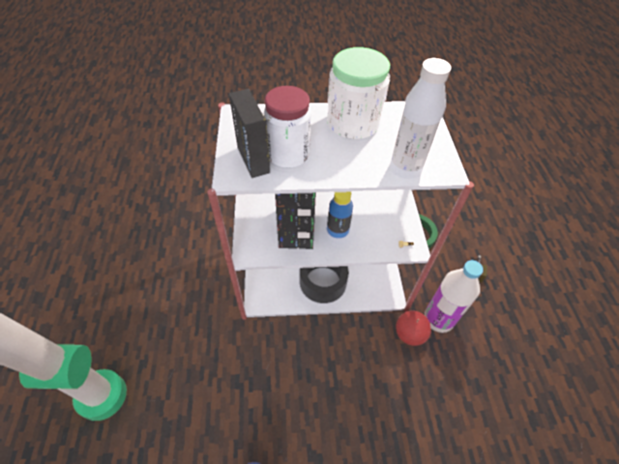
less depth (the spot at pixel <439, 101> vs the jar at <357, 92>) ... The spot at pixel <439, 101>.
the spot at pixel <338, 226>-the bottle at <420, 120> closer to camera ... The bottle at <420, 120>.
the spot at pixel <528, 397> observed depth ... 76.4 cm.
